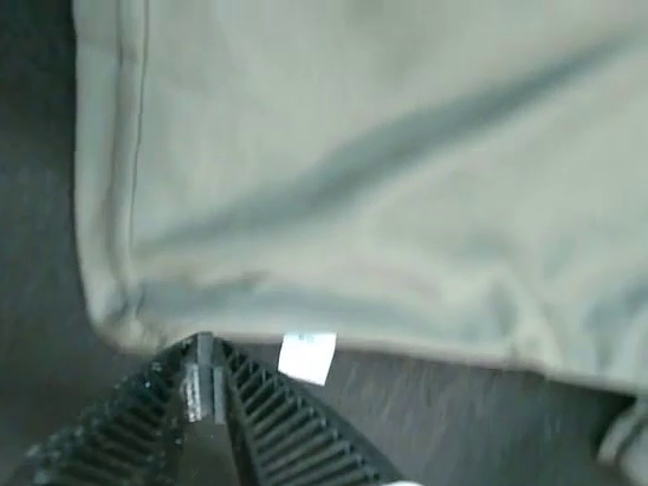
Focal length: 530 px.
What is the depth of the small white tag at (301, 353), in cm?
19.6
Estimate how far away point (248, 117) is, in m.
0.180
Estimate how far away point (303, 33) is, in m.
0.171
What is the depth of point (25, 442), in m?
0.219
